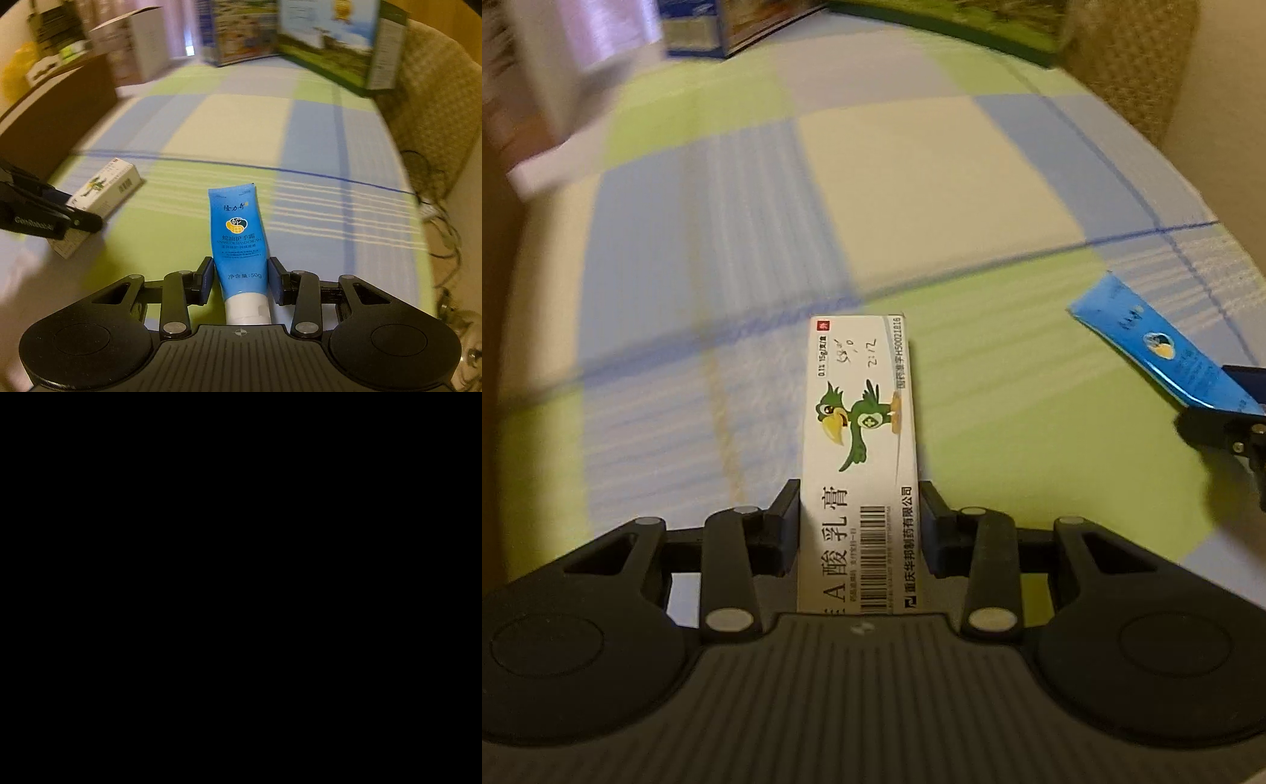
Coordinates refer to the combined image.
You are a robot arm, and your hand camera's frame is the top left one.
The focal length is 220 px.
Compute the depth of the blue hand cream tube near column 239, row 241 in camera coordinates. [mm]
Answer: 151 mm
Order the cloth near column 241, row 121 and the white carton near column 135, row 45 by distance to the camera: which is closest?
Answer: the cloth
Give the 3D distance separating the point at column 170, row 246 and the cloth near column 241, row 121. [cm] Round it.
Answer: 20 cm
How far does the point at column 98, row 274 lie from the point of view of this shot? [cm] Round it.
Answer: 17 cm
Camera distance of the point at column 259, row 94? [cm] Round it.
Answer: 35 cm
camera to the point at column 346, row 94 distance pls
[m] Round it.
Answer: 0.35 m
